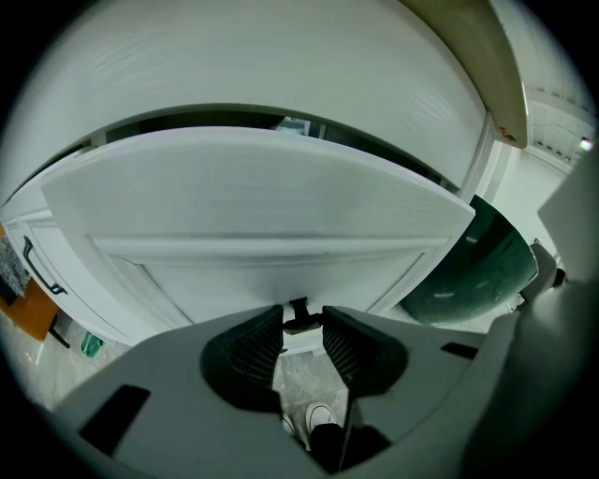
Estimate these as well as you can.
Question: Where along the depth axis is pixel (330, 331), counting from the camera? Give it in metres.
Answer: around 0.087 metres

